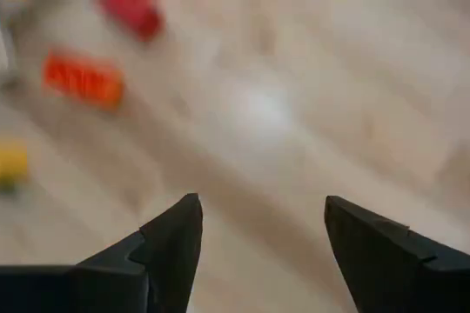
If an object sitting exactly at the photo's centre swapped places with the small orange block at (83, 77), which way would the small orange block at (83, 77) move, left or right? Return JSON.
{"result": "right"}
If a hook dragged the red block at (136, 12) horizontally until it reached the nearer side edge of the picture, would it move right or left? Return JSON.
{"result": "left"}
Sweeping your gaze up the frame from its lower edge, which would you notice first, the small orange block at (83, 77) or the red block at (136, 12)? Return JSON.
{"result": "the small orange block"}
